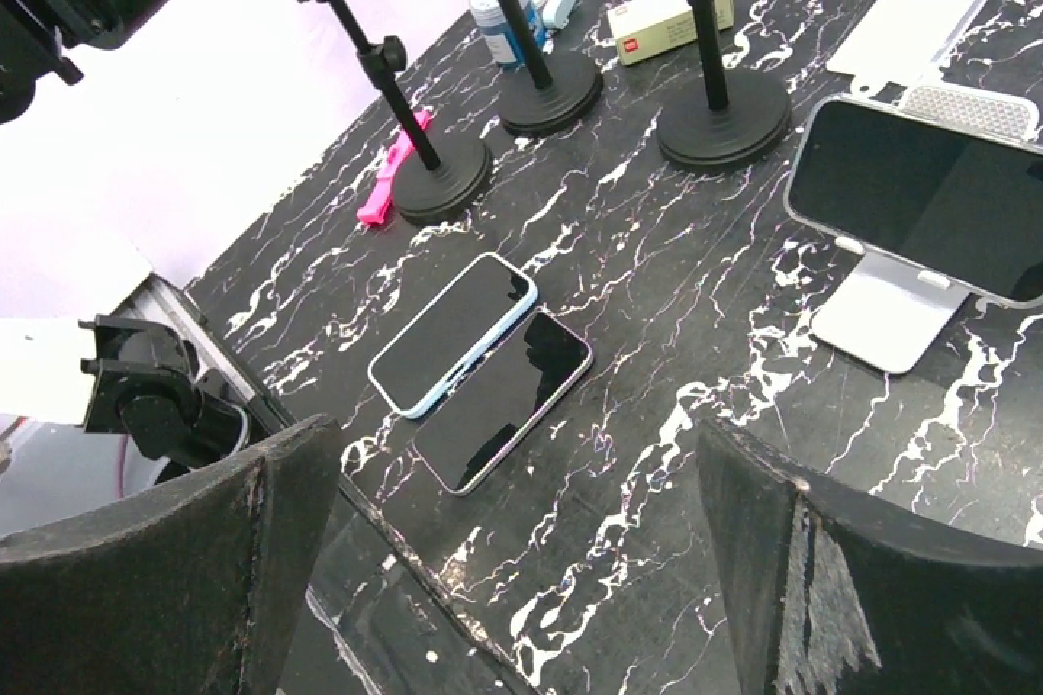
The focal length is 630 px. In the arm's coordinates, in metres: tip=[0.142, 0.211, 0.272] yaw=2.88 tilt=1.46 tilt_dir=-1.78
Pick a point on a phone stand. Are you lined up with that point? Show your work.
Phone stand: at (887, 312)
Going straight down, the gripper lands at: (707, 619)
Gap right in the picture ≈ 0.140 m
Gap up in the picture ≈ 0.171 m
Picture right, in the arm's axes = (cos(yaw), sin(yaw)) = (cos(2.88), sin(2.88)) = (-0.966, 0.259)
Picture up, in the arm's axes = (-sin(yaw), cos(yaw)) = (-0.259, -0.966)
Move = gap right × picture right + gap up × picture up = 0.140 × (-0.966, 0.259) + 0.171 × (-0.259, -0.966) = (-0.180, -0.129) m
Target = tip + move = (0.142, 0.211) + (-0.180, -0.129) = (-0.038, 0.082) m
Distance to move = √((-0.180)² + (-0.129)²) = 0.221 m
Lined up (within 0.02 m)? 0.221 ≥ 0.02, so no
